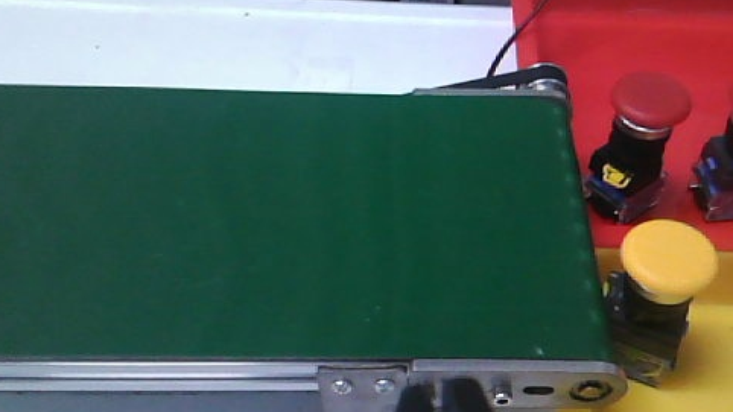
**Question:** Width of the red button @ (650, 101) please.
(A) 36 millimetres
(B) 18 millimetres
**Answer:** (A)

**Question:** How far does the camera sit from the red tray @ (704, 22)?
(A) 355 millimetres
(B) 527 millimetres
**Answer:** (B)

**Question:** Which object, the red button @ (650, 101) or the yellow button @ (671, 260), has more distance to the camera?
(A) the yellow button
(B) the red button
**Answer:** (B)

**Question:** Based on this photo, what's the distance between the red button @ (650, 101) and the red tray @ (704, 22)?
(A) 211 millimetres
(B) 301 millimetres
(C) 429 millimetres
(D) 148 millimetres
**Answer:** (A)

